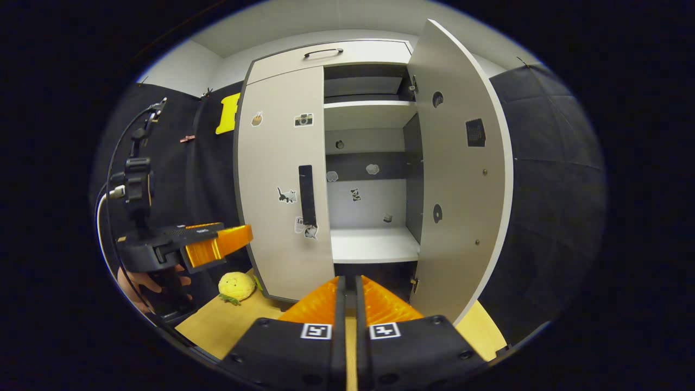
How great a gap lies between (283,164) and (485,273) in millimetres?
457

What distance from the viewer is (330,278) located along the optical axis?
17.57 inches

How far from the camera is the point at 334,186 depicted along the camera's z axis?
2.276ft

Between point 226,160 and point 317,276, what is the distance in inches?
31.96

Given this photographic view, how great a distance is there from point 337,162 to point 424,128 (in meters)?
0.400

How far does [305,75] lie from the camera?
0.348 meters

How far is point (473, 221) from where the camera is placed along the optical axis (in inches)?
7.42

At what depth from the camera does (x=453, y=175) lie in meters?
0.246

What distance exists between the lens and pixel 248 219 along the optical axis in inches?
16.65

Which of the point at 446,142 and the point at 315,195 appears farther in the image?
the point at 315,195

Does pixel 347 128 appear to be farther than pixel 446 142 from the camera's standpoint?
Yes

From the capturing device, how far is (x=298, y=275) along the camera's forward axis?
450mm

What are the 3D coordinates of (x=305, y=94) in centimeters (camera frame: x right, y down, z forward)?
(-11.1, -30.6, 35.6)

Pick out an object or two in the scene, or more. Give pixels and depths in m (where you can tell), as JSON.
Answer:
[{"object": "light wooden floor", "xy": [217, 326]}, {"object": "tall pale shoe cabinet", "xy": [282, 60]}, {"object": "yellow plush toy", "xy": [236, 285], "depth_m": 0.530}]

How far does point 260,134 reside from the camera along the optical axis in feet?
1.277

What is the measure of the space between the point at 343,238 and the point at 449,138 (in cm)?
49.2

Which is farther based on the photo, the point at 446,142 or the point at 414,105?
the point at 414,105

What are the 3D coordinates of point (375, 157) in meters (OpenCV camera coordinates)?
(0.106, -0.192, 0.660)
